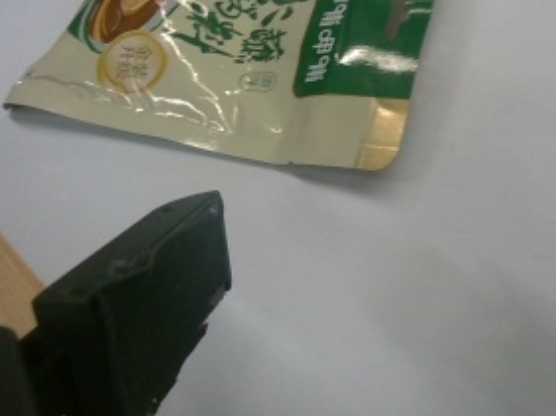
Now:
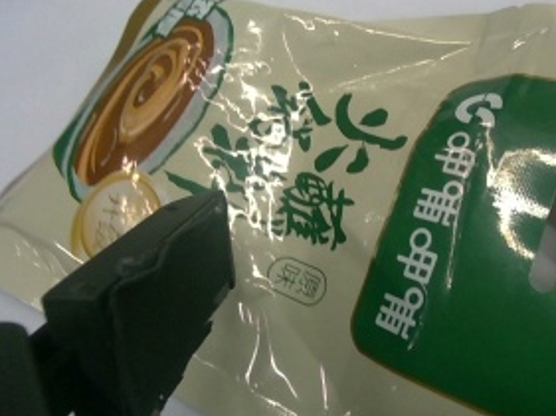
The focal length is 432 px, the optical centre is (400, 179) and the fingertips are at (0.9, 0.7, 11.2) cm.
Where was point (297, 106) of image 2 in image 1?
out of view
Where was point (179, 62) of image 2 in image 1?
out of view
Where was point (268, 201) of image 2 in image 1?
[233, 45]
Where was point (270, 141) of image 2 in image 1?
[230, 14]
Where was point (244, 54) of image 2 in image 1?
out of view
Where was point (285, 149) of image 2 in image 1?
[241, 19]
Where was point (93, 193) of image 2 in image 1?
[110, 46]
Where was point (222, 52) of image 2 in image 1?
out of view
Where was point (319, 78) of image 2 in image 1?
out of view
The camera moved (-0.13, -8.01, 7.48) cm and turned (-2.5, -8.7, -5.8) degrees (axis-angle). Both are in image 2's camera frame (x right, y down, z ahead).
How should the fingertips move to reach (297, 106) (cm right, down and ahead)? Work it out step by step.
In image 1: out of view, so can't triangulate
Estimated depth: about 13.2 cm
Right of the camera = (x - centre x) * depth / focal length = (297 - 400) * 13.2 / 432 = -3.1 cm
Down from the camera = (y - centre y) * depth / focal length = (106 - 179) * 13.2 / 432 = -2.2 cm
Offset = (right, down, depth) - fingertips = (-3.1, -2.2, 13.2) - (0.9, 0.7, 11.2) = (-4.0, -2.9, 2.0) cm
Is that point where the fingertips would close? no
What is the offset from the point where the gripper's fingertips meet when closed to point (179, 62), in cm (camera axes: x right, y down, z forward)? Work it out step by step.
In image 1: out of view, so can't triangulate
Estimated depth: about 13.4 cm
Right of the camera = (x - centre x) * depth / focal length = (179 - 400) * 13.4 / 432 = -6.9 cm
Down from the camera = (y - centre y) * depth / focal length = (62 - 179) * 13.4 / 432 = -3.6 cm
Offset = (right, down, depth) - fingertips = (-6.9, -3.6, 13.4) - (0.9, 0.7, 11.2) = (-7.8, -4.3, 2.2) cm
Is that point where the fingertips would close? no
